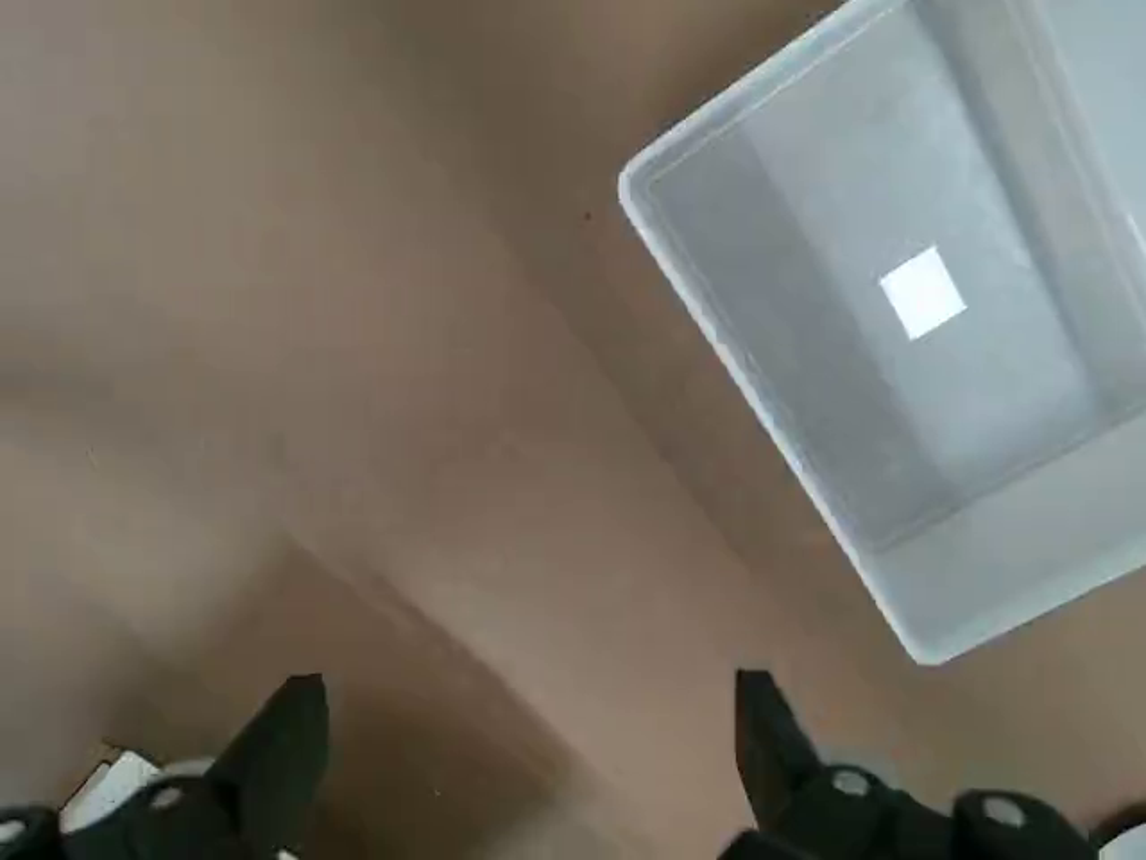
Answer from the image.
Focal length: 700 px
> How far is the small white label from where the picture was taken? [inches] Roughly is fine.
Approx. 16 inches.
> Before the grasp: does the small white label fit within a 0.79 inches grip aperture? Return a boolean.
False
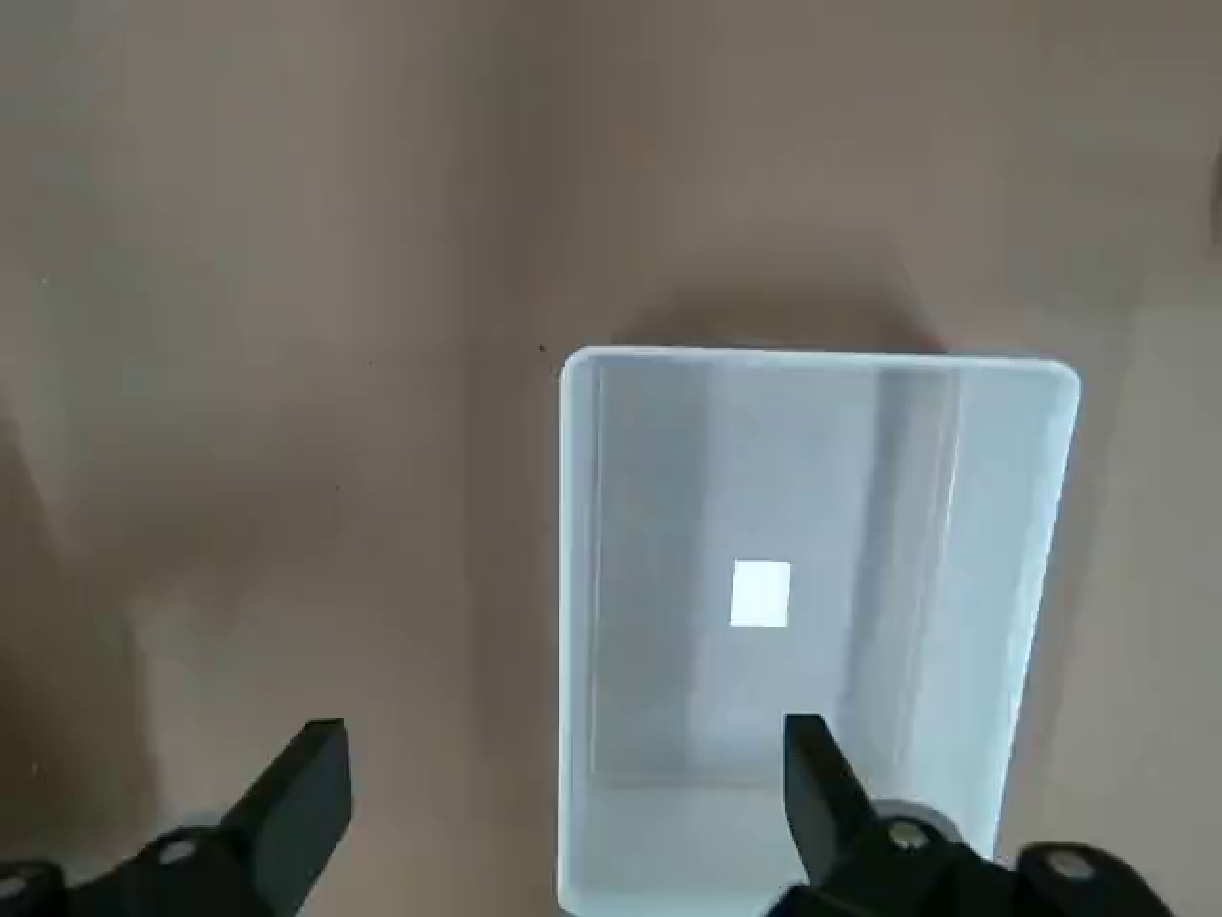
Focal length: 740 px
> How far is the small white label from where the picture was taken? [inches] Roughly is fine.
Approx. 18 inches.
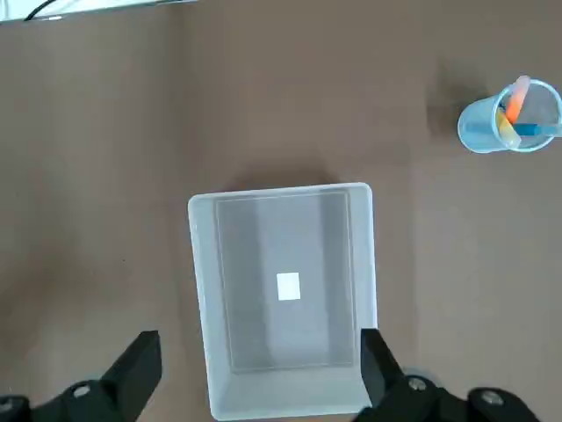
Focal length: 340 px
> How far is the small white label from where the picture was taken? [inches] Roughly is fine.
Approx. 22 inches.
